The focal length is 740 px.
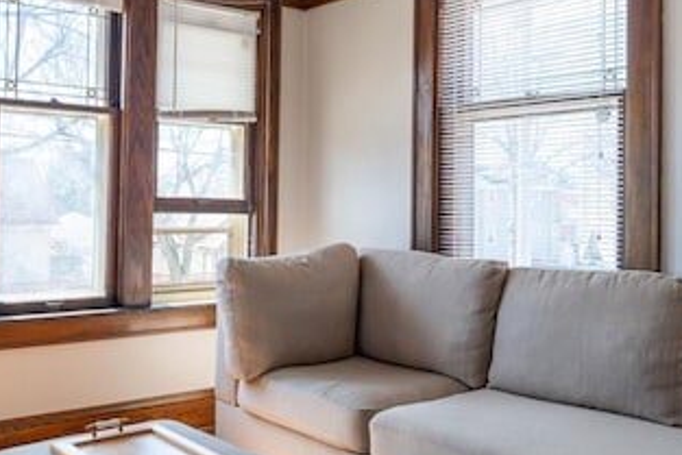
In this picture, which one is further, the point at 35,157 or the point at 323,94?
the point at 323,94

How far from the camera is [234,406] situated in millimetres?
3263

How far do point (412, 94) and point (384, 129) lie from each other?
9.6 inches

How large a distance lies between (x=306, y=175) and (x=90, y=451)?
2.53m

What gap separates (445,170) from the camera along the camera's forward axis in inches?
144

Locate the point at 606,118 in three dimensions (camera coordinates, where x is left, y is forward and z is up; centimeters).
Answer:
(-103, 311, 44)

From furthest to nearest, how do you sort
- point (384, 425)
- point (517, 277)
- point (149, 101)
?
point (149, 101) → point (517, 277) → point (384, 425)

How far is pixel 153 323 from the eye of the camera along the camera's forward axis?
361 centimetres

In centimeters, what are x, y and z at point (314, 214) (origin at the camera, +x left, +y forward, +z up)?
(16, 426, 8)

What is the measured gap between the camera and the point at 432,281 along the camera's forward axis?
3.19 meters

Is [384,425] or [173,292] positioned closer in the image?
[384,425]

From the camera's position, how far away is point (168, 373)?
3.70m

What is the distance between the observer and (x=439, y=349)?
3.08 metres

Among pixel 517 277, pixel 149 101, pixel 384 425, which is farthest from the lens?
pixel 149 101

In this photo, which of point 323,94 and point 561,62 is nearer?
point 561,62

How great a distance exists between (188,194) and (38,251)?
860 millimetres

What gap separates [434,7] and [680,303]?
69.9 inches

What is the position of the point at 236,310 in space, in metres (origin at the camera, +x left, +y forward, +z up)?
(0.44, 3.07, -0.34)

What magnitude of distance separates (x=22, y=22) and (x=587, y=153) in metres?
2.51

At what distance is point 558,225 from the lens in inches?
128

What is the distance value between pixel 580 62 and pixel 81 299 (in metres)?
2.45

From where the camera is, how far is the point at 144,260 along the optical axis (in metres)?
3.61

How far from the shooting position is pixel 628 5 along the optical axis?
2990 mm
